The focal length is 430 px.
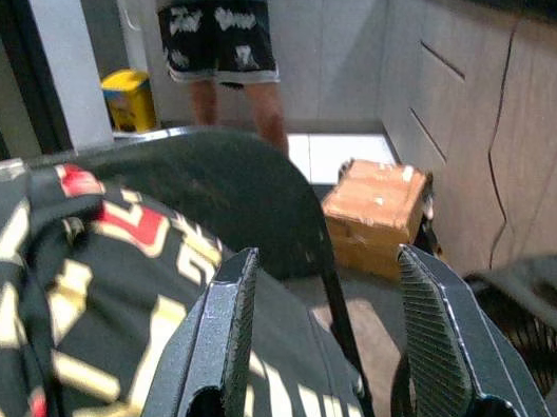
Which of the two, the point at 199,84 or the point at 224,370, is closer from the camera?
the point at 224,370

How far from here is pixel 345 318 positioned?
1.676ft

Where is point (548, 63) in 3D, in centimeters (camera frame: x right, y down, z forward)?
(44.6, -24.0, 71.8)

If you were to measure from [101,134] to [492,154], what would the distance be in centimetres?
90.2

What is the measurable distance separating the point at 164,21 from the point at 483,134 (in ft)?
2.711

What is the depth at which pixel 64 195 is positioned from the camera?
183 mm

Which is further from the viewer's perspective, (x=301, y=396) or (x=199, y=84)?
(x=199, y=84)

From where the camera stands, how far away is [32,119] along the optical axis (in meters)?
0.874

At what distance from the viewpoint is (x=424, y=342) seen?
8.7 cm

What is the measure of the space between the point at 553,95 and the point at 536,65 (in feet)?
0.247

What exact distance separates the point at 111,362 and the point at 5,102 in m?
0.861

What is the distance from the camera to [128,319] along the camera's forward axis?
6.02 inches

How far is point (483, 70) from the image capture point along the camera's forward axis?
95.2cm

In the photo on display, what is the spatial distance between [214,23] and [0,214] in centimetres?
104.6

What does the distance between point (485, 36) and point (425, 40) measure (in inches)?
16.76

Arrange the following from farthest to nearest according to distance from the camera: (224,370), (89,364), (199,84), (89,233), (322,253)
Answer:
(199,84) → (322,253) → (89,233) → (89,364) → (224,370)

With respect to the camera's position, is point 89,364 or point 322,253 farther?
point 322,253

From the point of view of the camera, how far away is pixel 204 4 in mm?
1064

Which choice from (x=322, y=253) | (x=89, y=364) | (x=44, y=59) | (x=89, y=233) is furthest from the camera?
(x=44, y=59)

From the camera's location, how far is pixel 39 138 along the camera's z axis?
0.893 metres

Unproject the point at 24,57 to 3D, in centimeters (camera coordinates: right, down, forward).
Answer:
(-48.3, -28.9, 82.3)

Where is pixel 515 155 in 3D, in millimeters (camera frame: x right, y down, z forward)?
(452, -102, 828)

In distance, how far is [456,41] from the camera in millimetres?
1099
